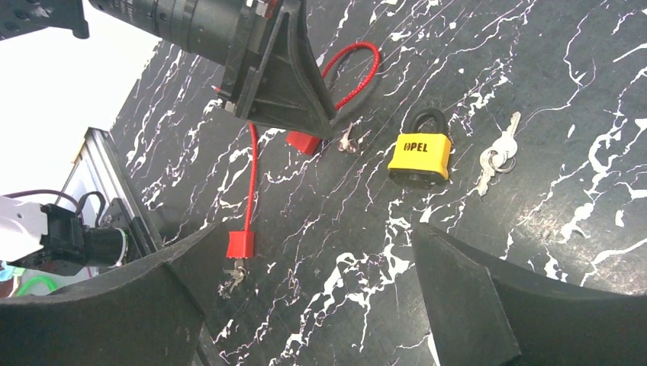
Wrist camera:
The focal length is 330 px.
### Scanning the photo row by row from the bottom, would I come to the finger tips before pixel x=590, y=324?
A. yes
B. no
B

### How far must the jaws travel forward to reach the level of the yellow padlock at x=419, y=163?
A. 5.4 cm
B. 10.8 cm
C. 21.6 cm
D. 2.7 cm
B

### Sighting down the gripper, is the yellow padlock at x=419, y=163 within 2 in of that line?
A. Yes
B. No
B

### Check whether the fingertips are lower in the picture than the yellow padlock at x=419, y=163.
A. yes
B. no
A

